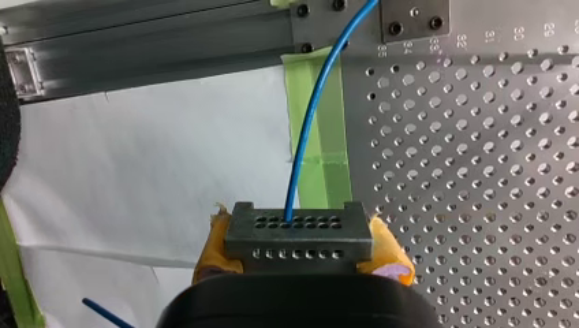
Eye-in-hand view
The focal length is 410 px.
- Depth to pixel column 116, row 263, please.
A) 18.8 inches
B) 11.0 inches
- A)
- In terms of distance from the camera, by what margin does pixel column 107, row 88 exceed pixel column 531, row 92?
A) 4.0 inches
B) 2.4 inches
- A)
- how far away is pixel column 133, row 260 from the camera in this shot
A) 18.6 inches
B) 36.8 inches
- A)
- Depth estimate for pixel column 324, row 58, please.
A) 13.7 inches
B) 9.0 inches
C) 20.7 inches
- A)
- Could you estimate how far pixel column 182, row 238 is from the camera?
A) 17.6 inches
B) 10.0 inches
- A)
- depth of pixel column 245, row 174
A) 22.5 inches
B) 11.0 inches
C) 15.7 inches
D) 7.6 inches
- C)
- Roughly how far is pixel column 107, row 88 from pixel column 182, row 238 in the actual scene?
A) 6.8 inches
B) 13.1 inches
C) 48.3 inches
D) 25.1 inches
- A)
